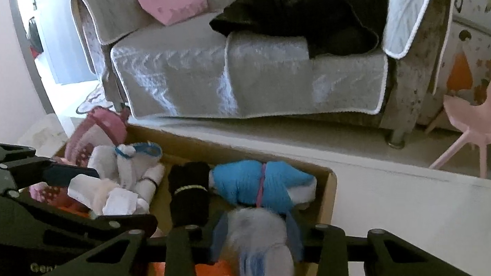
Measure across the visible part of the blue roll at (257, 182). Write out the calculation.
Physical size ≈ 10.2 cm
Edges: (209, 173), (314, 194)
Size in the image = √((314 − 209)² + (194 − 173)²) = 107 px
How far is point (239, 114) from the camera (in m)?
1.034
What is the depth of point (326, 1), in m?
0.767
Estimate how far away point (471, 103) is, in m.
0.883
